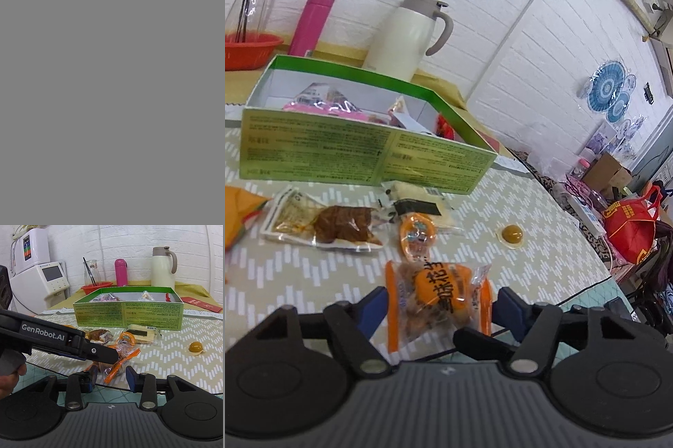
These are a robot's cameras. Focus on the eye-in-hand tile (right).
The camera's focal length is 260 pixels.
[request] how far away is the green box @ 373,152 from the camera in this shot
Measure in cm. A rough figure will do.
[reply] 23 centimetres.
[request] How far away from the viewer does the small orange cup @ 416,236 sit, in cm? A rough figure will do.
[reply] 22 centimetres.
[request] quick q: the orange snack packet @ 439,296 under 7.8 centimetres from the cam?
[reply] No.
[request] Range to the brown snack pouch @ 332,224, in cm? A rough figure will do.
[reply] 18 centimetres.
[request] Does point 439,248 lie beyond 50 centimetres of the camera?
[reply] No.
